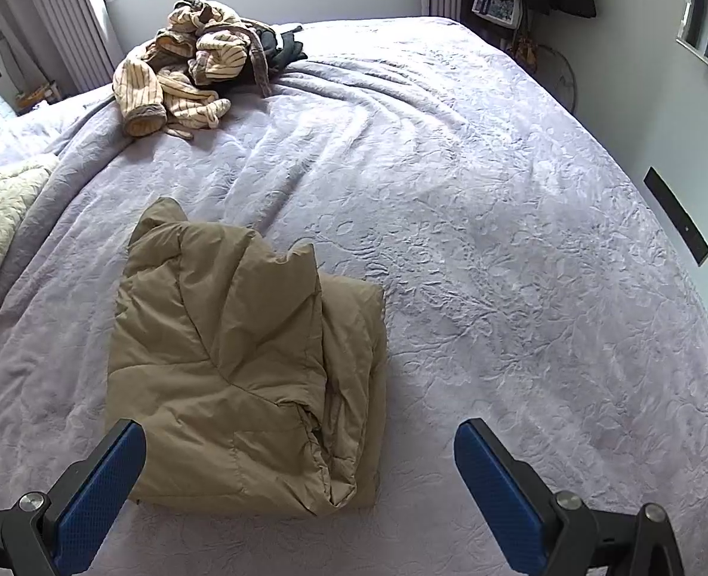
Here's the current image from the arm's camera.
Depth comparison of the spot at pixel (148, 158) and the spot at pixel (548, 220): the farther is the spot at pixel (148, 158).
Depth comparison of the spot at pixel (0, 348) and the spot at pixel (270, 358): the farther is the spot at pixel (0, 348).
Depth comparison of the spot at pixel (605, 294) and the spot at pixel (243, 244): the farther is the spot at pixel (605, 294).
The depth of the spot at pixel (4, 216) is 48.2 centimeters.
Straight-line distance, the spot at pixel (148, 158) to the spot at pixel (270, 358): 64.3 centimeters.
